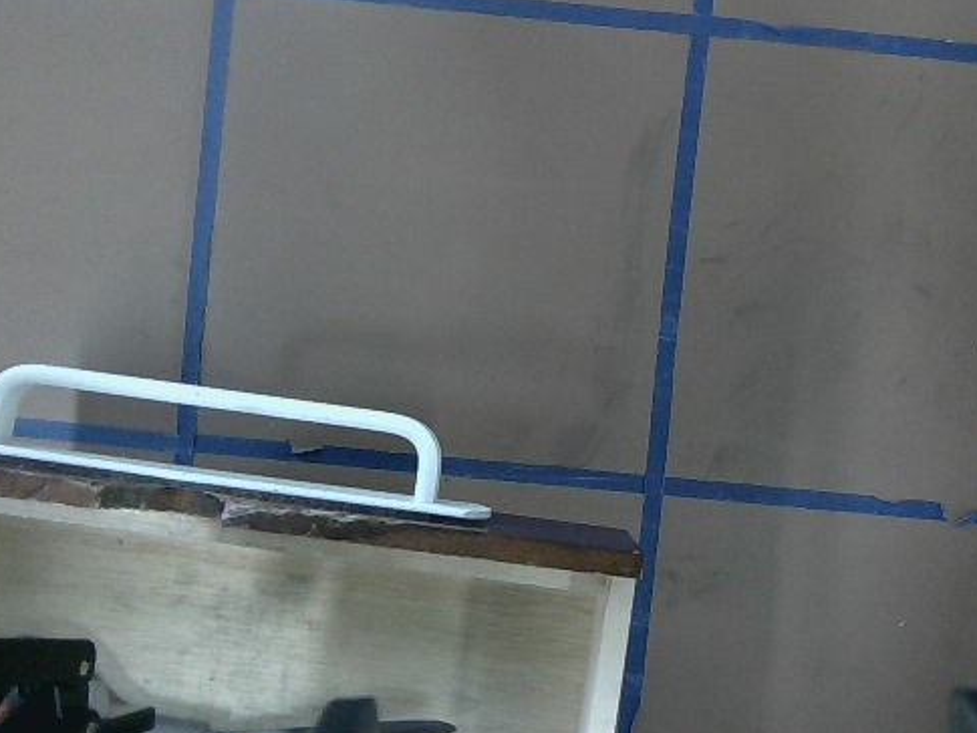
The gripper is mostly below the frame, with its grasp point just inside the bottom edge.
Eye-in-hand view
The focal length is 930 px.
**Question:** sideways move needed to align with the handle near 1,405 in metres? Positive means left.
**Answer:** +0.225

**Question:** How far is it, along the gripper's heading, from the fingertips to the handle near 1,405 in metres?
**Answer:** 0.180

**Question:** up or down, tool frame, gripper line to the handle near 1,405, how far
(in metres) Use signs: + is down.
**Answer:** -0.029

